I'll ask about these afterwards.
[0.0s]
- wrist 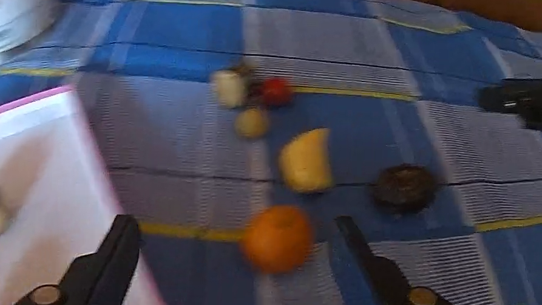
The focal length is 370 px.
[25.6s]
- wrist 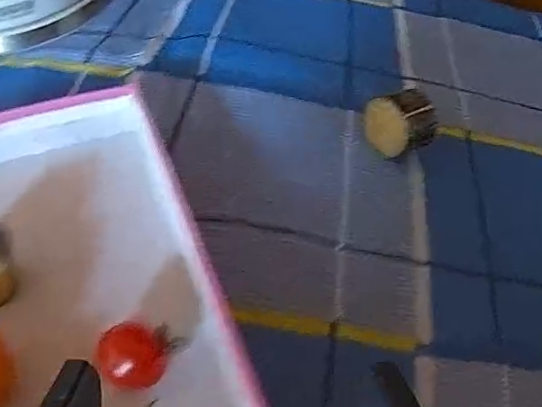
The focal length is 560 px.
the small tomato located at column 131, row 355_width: 1 inch
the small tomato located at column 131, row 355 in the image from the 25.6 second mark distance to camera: 8 inches
